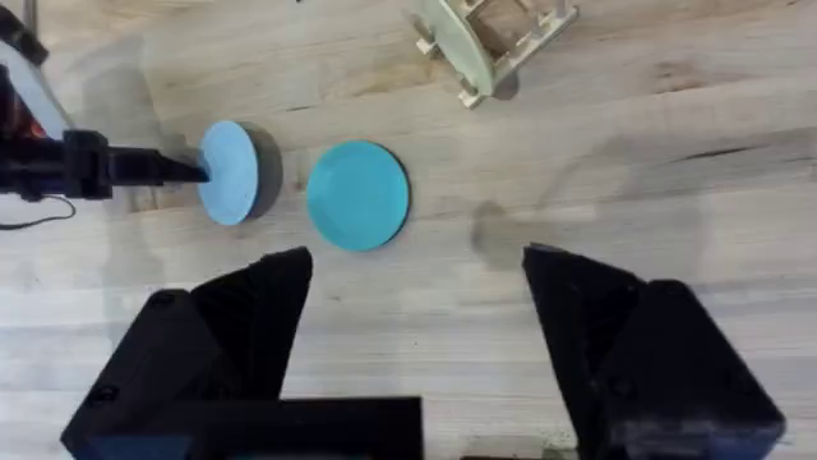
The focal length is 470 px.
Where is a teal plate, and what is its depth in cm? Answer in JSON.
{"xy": [359, 180], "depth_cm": 49.0}
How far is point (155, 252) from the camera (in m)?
0.578
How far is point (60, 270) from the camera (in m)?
0.624
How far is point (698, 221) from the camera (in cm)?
40.8
